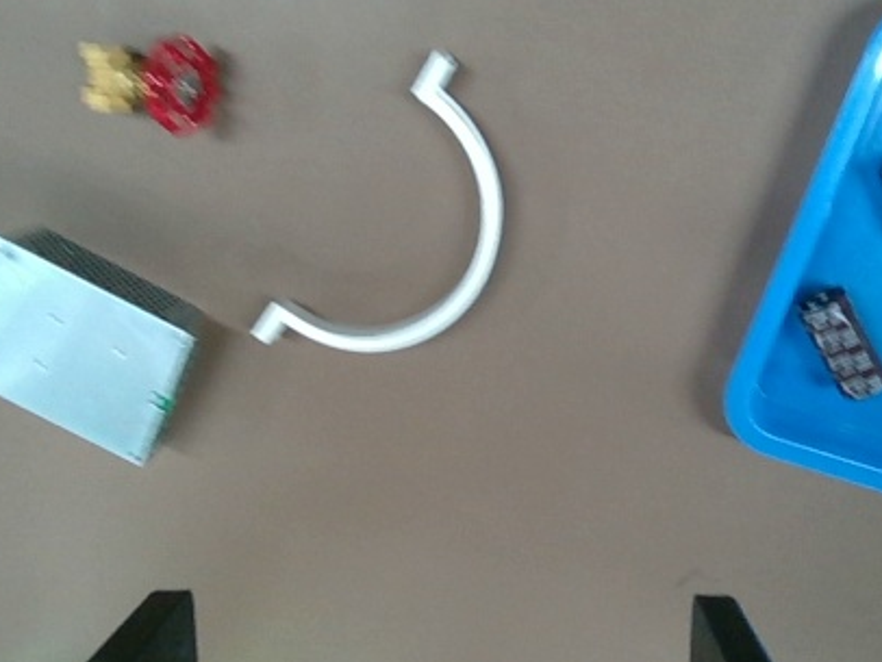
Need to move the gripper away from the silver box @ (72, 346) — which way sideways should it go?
right

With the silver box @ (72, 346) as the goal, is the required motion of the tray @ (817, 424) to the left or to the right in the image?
left

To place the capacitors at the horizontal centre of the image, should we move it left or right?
left

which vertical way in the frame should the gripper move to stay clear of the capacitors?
down

